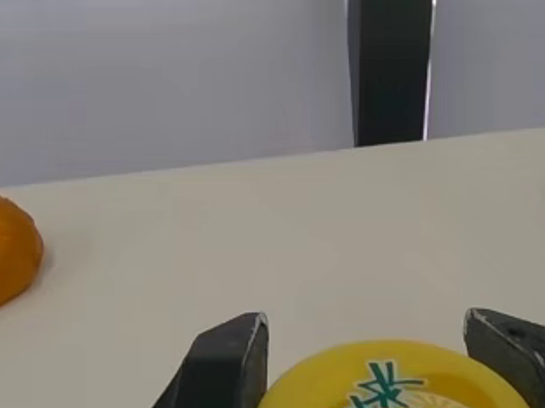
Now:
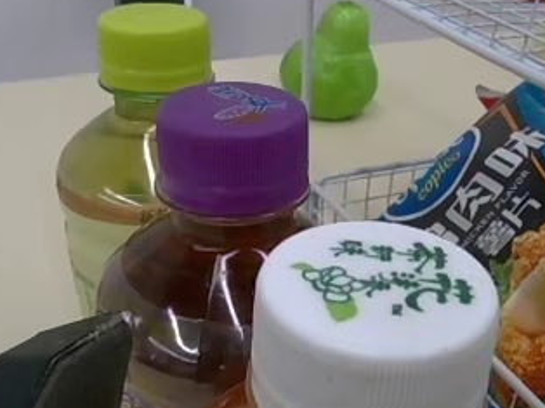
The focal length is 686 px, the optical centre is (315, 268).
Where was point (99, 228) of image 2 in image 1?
out of view
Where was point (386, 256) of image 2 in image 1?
moved
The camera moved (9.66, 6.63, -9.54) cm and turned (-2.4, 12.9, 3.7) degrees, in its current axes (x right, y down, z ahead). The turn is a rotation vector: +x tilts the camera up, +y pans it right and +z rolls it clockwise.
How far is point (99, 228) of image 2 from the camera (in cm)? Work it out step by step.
Same point in image 1: out of view, so can't triangulate
Estimated depth ≈ 19.5 cm
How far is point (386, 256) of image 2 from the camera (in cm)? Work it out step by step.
Same point in image 1: it moved, so can't triangulate
Estimated depth ≈ 9.0 cm
